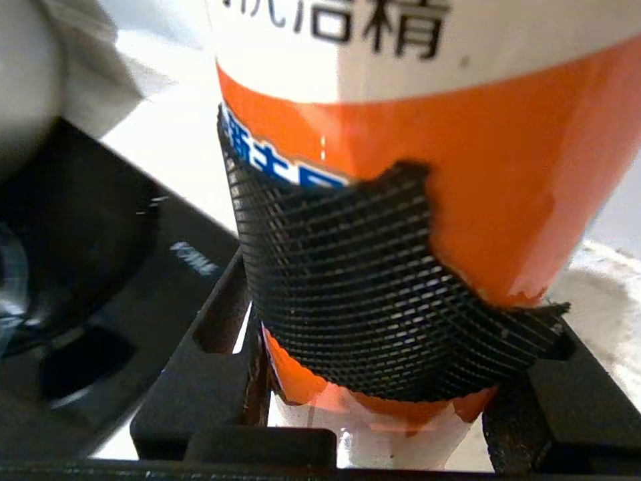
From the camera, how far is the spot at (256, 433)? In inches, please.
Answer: 2.7
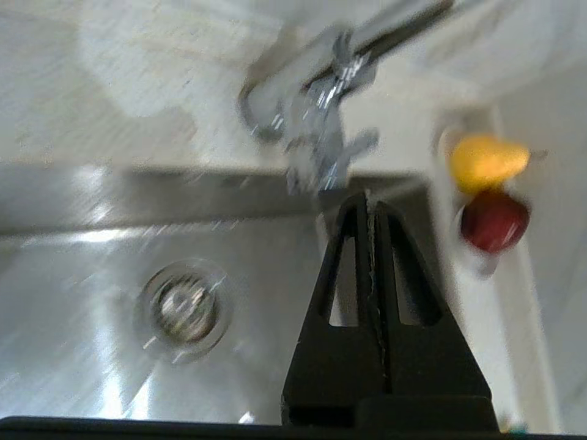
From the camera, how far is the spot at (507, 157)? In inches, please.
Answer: 19.1
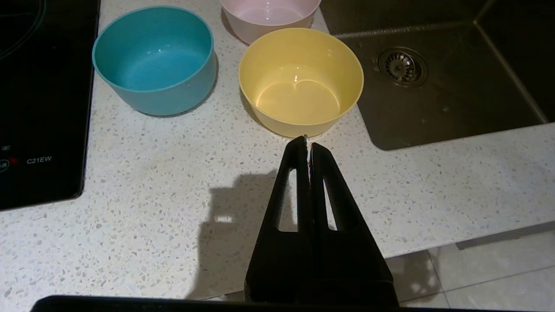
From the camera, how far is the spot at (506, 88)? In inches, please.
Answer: 23.6
